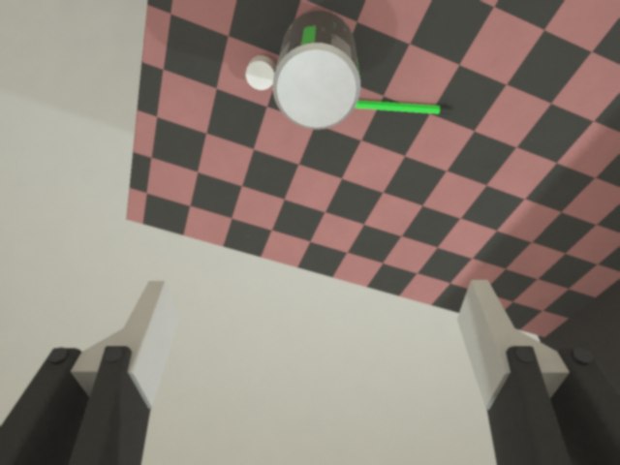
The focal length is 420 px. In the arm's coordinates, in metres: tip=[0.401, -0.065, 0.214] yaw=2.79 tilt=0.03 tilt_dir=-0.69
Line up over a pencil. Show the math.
Pencil: pixel (404, 107)
Spot straight below the gripper: (324, 55)
Error right in the image ≈ 0.090 m
Error up in the image ≈ -0.087 m
Image right, in the arm's axes = (cos(yaw), sin(yaw)) = (cos(2.79), sin(2.79)) = (-0.939, 0.344)
Image up, in the arm's axes = (-sin(yaw), cos(yaw)) = (-0.344, -0.939)
Move = error right × image right + error up × image up = 0.090 × (-0.939, 0.344) + (-0.087) × (-0.344, -0.939) = (-0.055, 0.113) m
New position = tip + move = (0.401, -0.065) + (-0.055, 0.113) = (0.346, 0.048) m
Distance to move = √((-0.055)² + 0.113²) = 0.126 m
Lined up to begin with (within 0.02 m)? 0.126 ≥ 0.02, so no
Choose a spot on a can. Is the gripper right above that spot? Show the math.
Can: pixel (317, 72)
Spot straight below the gripper: (324, 55)
Error right in the image ≈ -0.005 m
Error up in the image ≈ -0.013 m
Image right, in the arm's axes = (cos(yaw), sin(yaw)) = (cos(2.79), sin(2.79)) = (-0.939, 0.344)
Image up, in the arm's axes = (-sin(yaw), cos(yaw)) = (-0.344, -0.939)
Move = error right × image right + error up × image up = -0.005 × (-0.939, 0.344) + (-0.013) × (-0.344, -0.939) = (0.009, 0.010) m
New position = tip + move = (0.401, -0.065) + (0.009, 0.010) = (0.410, -0.055) m
Distance to move = √(0.009² + 0.010²) = 0.013 m
Lined up (within 0.02 m)? 0.013 < 0.02, so yes
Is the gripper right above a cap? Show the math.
Cap: pixel (261, 72)
Spot straight below the gripper: (324, 55)
Error right in the image ≈ -0.065 m
Error up in the image ≈ -0.046 m
Image right, in the arm's axes = (cos(yaw), sin(yaw)) = (cos(2.79), sin(2.79)) = (-0.939, 0.344)
Image up, in the arm's axes = (-sin(yaw), cos(yaw)) = (-0.344, -0.939)
Move = error right × image right + error up × image up = -0.065 × (-0.939, 0.344) + (-0.046) × (-0.344, -0.939) = (0.077, 0.021) m
New position = tip + move = (0.401, -0.065) + (0.077, 0.021) = (0.478, -0.044) m
Distance to move = √(0.077² + 0.021²) = 0.080 m
Lined up (within 0.02 m)? 0.080 ≥ 0.02, so no
